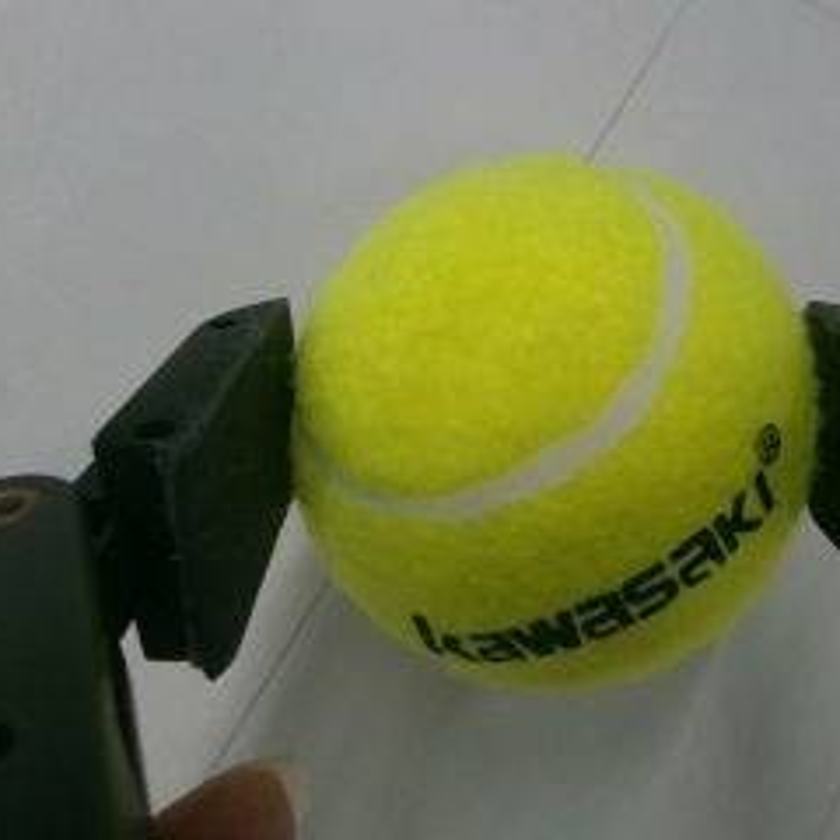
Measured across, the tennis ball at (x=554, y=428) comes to 5.4 cm.
